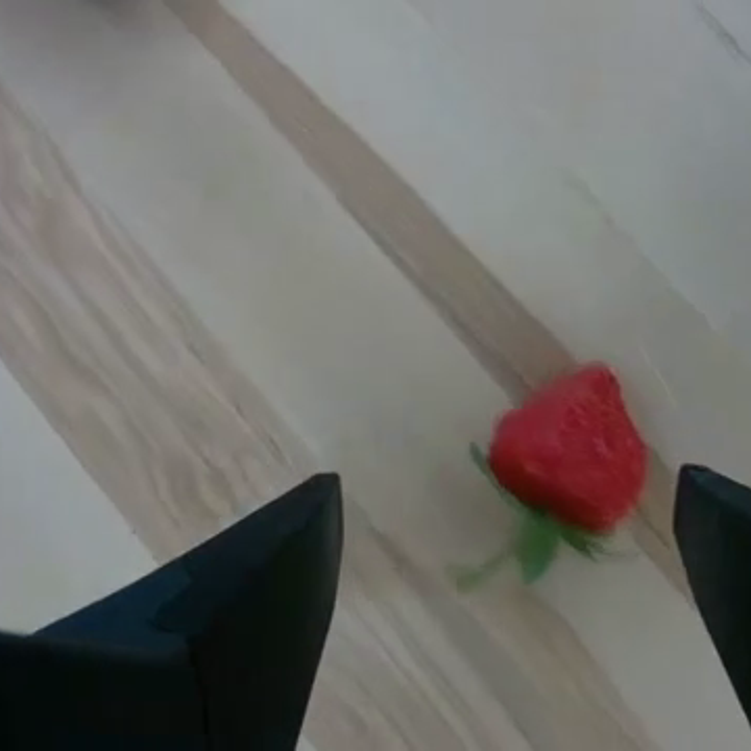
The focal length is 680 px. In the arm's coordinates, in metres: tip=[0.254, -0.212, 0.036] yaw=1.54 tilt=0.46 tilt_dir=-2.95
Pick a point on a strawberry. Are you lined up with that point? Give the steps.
Strawberry: at (570, 449)
Where the gripper would land: (508, 490)
Offset right in the image ≈ 0.012 m
Offset up in the image ≈ 0.007 m
Image right, in the arm's axes = (cos(yaw), sin(yaw)) = (cos(1.54), sin(1.54)) = (0.031, 1.000)
Image up, in the arm's axes = (-sin(yaw), cos(yaw)) = (-1.000, 0.031)
Move = offset right × image right + offset up × image up = 0.012 × (0.031, 1.000) + 0.007 × (-1.000, 0.031) = (-0.007, 0.012) m
Target = tip + move = (0.254, -0.212) + (-0.007, 0.012) = (0.247, -0.200) m
Length of the move = √((-0.007)² + 0.012²) = 0.014 m
Lined up (within 0.02 m)? 0.014 < 0.02, so yes
